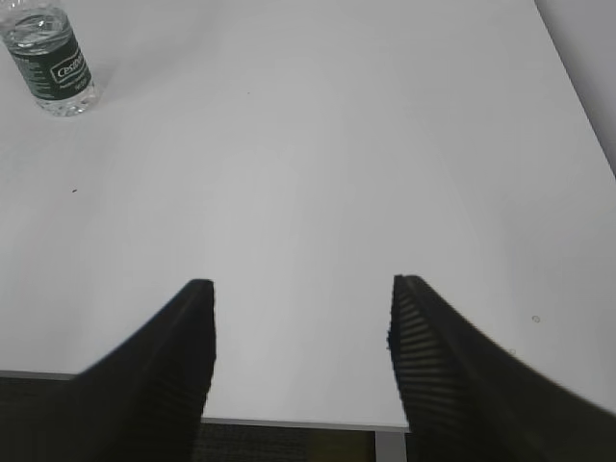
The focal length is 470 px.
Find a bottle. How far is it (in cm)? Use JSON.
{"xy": [53, 59], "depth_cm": 44.3}
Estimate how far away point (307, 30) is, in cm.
63.9
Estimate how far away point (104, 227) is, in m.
0.43
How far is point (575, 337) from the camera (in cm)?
38.0
